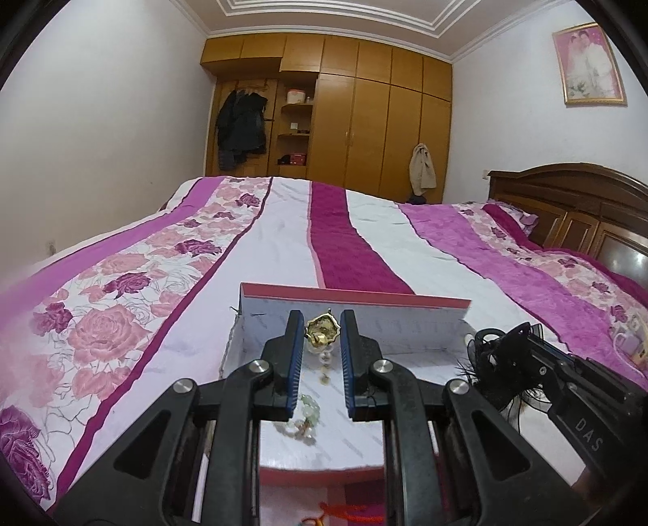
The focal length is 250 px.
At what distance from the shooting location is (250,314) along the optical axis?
244 mm

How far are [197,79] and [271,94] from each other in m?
0.988

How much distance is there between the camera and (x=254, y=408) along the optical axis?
0.067 metres

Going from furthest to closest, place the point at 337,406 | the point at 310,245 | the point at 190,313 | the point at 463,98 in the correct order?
the point at 463,98
the point at 310,245
the point at 190,313
the point at 337,406

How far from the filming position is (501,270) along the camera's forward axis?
65.6 centimetres

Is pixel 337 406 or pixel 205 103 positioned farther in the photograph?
pixel 205 103

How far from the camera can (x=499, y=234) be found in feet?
3.695

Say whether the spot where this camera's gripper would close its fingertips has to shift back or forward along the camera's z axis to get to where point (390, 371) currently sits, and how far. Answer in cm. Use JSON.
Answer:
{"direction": "back", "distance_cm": 5.5}

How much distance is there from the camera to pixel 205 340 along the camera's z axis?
0.258 meters

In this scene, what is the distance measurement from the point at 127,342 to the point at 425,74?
10.783ft

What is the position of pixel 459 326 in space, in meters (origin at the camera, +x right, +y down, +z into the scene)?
(0.181, 0.090, 0.278)

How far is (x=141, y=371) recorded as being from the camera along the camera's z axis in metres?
0.189

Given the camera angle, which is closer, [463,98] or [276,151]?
[463,98]

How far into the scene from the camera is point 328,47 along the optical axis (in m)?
2.025

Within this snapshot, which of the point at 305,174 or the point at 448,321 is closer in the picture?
the point at 448,321

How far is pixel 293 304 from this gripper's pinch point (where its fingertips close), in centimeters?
11.9

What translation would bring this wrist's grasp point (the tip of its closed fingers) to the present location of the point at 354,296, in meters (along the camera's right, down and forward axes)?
(0.036, 0.005, 0.120)

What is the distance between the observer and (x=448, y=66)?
206.7 centimetres

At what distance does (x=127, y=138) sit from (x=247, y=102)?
171.1 cm

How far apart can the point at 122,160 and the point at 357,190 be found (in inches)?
89.73

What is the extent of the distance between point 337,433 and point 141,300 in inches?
12.20

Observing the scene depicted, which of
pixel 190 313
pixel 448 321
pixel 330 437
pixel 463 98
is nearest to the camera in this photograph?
pixel 330 437

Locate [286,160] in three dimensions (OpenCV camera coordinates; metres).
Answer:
(-0.397, -1.167, 2.807)

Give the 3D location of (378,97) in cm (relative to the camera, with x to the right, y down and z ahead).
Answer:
(63.2, -174.0, 223.8)

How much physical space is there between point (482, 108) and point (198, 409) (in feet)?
9.167

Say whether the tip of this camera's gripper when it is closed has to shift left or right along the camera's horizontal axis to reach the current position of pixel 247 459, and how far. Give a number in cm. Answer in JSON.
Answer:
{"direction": "left", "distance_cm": 1.7}

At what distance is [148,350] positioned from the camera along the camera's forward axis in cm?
21.8
